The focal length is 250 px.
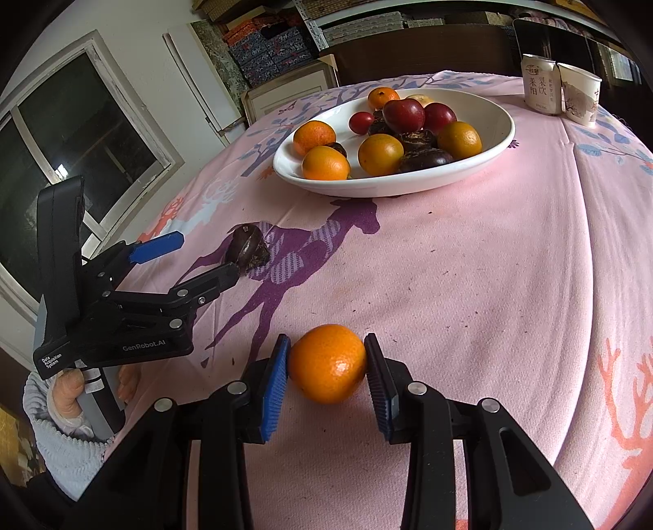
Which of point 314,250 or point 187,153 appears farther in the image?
point 187,153

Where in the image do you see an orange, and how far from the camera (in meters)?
(327, 363), 0.098 meters

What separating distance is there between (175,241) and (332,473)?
235 millimetres

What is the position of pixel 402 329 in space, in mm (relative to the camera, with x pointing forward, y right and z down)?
(127, 39, 27)

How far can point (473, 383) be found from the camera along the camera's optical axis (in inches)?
3.71

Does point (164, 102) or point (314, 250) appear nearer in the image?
point (314, 250)

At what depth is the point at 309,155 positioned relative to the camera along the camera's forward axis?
0.623ft

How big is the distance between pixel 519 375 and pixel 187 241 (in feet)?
1.173

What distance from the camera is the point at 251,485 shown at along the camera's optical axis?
94 mm

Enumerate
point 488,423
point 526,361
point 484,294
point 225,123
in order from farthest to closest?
point 225,123
point 484,294
point 526,361
point 488,423

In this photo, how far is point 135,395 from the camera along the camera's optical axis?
0.544 ft

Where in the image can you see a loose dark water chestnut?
(247, 247)

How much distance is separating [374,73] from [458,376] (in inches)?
50.12

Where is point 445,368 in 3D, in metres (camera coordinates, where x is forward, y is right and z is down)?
(0.105, 0.055, 0.043)

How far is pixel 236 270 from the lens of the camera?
16.7cm

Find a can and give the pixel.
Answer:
(539, 84)

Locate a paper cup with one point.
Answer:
[580,98]

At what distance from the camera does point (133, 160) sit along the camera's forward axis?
997 millimetres

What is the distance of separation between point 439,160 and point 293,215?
0.138 metres

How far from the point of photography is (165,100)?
87.8 cm

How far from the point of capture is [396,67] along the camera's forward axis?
0.803 metres

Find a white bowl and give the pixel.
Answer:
(496,141)
